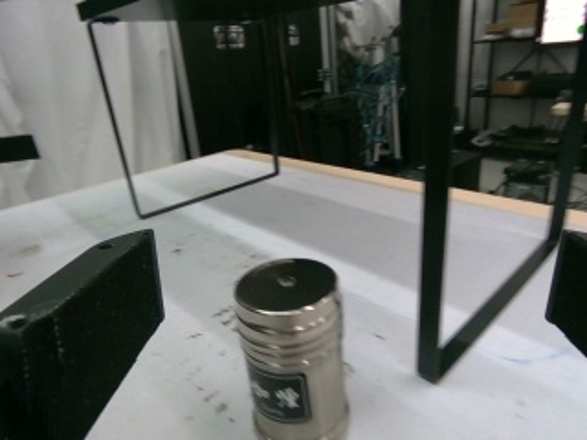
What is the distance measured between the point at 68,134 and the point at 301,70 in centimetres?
132.1

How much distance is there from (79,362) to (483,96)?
3.275 m

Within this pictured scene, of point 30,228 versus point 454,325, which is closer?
point 454,325

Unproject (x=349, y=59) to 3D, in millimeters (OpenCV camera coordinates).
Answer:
(373, -1062, 2613)

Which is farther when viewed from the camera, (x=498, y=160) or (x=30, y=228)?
(x=498, y=160)

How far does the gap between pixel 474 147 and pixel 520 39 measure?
0.792 meters

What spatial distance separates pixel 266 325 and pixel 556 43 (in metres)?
1.658

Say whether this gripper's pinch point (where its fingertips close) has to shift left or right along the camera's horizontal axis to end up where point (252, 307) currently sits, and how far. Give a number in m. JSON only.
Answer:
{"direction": "left", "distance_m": 0.030}

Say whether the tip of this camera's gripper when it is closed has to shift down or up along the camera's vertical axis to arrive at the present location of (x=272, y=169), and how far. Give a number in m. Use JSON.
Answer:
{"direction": "up", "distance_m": 0.082}

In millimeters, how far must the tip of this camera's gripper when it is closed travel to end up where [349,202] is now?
336

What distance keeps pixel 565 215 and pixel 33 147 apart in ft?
1.566

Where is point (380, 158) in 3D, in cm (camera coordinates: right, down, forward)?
(59.8, -42.0, 269.4)

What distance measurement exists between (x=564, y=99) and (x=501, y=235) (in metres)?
1.057

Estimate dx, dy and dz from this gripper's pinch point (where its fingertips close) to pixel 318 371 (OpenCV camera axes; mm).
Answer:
(-6, 49, 35)

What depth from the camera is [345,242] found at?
1.156 feet

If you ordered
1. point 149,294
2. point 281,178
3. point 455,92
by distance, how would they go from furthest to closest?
1. point 281,178
2. point 455,92
3. point 149,294

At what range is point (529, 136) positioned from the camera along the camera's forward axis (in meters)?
2.742

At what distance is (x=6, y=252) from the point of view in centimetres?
41.2

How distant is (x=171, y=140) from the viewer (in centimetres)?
192.6

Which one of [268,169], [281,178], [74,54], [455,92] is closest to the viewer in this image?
[455,92]

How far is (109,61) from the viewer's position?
1745mm

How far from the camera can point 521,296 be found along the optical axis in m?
0.255

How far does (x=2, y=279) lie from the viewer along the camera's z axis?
0.356 meters

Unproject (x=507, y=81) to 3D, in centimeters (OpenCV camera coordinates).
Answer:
(146.9, -95.3, 264.0)

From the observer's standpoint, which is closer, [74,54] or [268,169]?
[268,169]

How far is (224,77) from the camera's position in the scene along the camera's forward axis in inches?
83.35

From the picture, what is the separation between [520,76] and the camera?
8.858 feet
